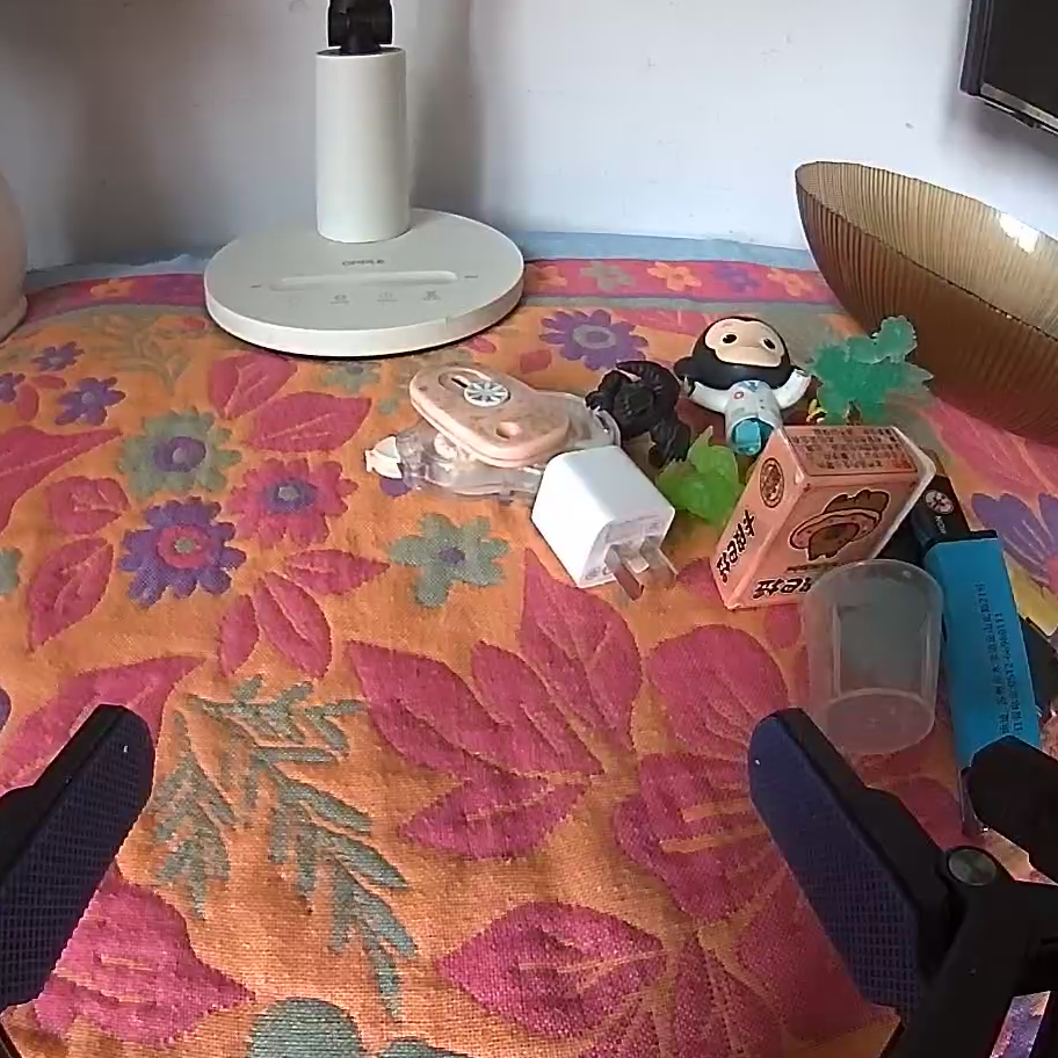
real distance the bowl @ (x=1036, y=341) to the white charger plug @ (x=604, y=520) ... 19.1 centimeters
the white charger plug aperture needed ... 3.3 centimeters
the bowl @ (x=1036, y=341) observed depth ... 19.2 centimeters
